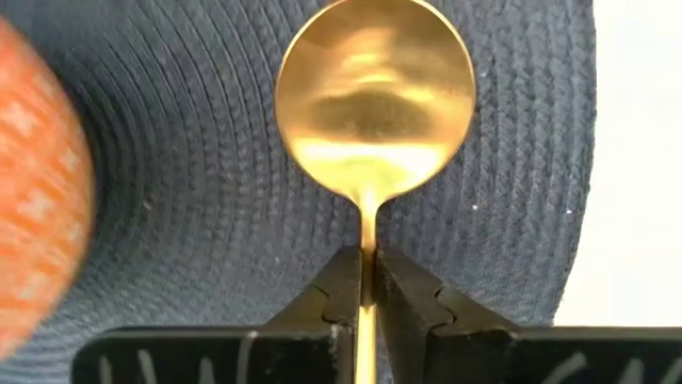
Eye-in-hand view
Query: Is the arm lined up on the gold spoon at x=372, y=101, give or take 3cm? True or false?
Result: False.
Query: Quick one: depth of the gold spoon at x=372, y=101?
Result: 9.3cm.
